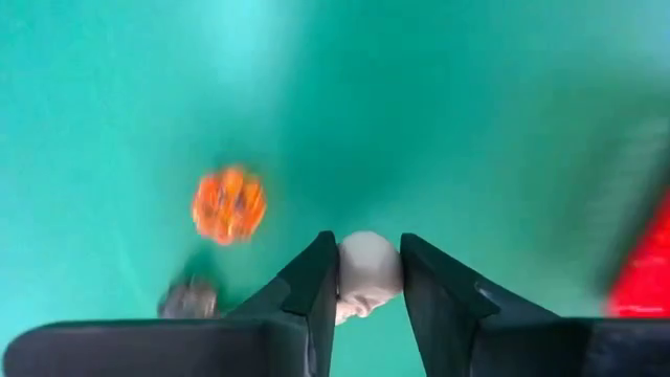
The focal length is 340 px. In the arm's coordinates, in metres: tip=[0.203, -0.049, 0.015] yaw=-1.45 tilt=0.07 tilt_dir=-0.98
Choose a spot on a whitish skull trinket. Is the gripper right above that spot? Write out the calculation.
Whitish skull trinket: pixel (367, 268)
Spot straight below the gripper: (369, 251)
Gap right in the picture ≈ -0.003 m
Gap up in the picture ≈ 0.003 m
Picture right, in the arm's axes = (cos(yaw), sin(yaw)) = (cos(-1.45), sin(-1.45)) = (0.121, -0.993)
Picture up, in the arm's axes = (-sin(yaw), cos(yaw)) = (0.993, 0.121)
Move = gap right × picture right + gap up × picture up = -0.003 × (0.121, -0.993) + 0.003 × (0.993, 0.121) = (0.003, 0.003) m
New position = tip + move = (0.203, -0.049) + (0.003, 0.003) = (0.206, -0.046) m
Length of the move = √(0.003² + 0.003²) = 0.004 m
Lined up (within 0.02 m)? 0.004 < 0.02, so yes
